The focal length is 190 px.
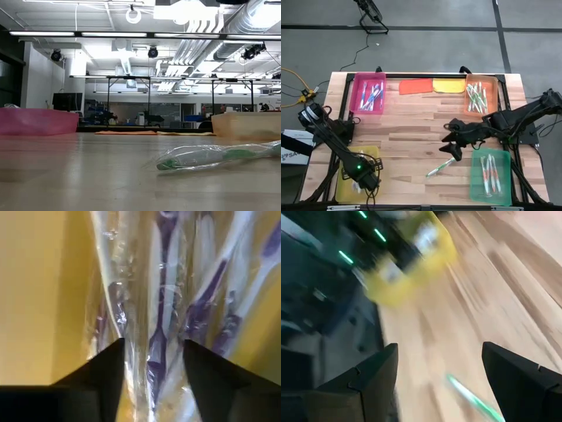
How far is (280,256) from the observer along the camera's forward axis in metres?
0.13

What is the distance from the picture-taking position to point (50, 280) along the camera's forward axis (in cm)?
12.1

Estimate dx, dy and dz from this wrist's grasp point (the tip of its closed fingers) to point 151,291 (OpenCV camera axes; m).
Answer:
(-0.003, -0.035, 0.003)

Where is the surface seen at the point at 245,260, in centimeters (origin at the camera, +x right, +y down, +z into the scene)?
(6.7, -3.6, 12.2)

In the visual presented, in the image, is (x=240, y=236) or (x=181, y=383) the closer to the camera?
(x=240, y=236)

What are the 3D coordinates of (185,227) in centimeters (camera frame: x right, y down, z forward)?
(2.5, -4.9, 10.5)

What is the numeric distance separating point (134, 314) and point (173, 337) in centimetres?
3.0

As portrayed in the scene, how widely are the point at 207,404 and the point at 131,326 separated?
2.36 inches

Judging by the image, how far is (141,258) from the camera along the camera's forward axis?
10.9 centimetres

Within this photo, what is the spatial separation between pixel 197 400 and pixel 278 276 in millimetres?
114

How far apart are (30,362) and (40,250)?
0.08 metres

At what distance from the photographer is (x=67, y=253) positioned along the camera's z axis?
11.7cm

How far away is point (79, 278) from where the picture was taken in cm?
12.3

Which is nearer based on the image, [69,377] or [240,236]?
[69,377]

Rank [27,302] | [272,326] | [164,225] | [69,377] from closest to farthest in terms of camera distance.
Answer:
[69,377] → [164,225] → [27,302] → [272,326]

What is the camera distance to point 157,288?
0.367ft

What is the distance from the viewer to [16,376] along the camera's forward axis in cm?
14.5

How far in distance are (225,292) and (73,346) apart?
11.5cm

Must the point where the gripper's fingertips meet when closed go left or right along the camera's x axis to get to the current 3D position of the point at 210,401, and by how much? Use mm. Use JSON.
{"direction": "right", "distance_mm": 19}

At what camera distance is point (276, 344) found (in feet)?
0.52

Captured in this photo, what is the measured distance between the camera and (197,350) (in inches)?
3.54

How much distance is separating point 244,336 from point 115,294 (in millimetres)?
112

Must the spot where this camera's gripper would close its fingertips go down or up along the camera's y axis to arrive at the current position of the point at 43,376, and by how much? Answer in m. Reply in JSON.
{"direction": "down", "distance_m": 0.027}

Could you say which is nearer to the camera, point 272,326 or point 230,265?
point 230,265

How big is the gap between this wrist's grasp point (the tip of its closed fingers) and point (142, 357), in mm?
17

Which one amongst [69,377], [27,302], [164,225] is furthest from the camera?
[27,302]

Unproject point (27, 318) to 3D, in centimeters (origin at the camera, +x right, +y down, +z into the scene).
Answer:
(-7.7, 0.1, 12.9)
